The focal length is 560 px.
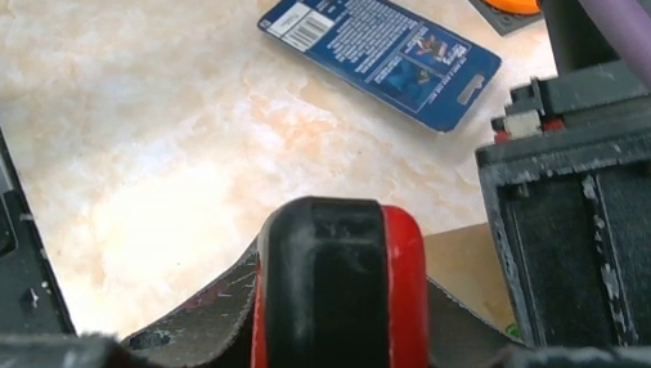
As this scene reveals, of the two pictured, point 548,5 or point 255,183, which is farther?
point 255,183

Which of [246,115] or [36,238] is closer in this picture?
[36,238]

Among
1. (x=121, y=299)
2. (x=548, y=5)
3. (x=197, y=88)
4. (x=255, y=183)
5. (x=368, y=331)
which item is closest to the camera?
(x=368, y=331)

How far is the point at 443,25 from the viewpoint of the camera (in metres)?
0.53

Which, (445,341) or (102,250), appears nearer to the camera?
(445,341)

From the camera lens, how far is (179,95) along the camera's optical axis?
18.75 inches

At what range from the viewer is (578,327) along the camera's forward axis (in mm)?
138

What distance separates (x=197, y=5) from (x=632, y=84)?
1.501ft

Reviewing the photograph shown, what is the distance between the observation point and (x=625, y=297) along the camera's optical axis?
0.13 m

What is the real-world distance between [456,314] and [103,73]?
0.46 meters

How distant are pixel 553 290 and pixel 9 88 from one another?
47.3cm

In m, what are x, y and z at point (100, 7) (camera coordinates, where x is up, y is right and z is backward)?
(0.165, -0.209, -0.517)

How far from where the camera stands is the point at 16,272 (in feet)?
1.30

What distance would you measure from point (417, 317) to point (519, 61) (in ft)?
1.63

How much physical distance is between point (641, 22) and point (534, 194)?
5.6 centimetres

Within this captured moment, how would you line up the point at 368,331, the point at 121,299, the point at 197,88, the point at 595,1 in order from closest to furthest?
the point at 368,331, the point at 595,1, the point at 121,299, the point at 197,88

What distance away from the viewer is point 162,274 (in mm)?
405

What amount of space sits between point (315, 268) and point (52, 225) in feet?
1.31

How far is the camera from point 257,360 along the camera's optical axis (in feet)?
0.24

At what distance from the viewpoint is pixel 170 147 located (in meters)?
0.45

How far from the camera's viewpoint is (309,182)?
17.56 inches

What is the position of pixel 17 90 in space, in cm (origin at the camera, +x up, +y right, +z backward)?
(7.8, -25.7, -46.9)

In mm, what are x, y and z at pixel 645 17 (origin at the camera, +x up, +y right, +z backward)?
(28, 53, -89)
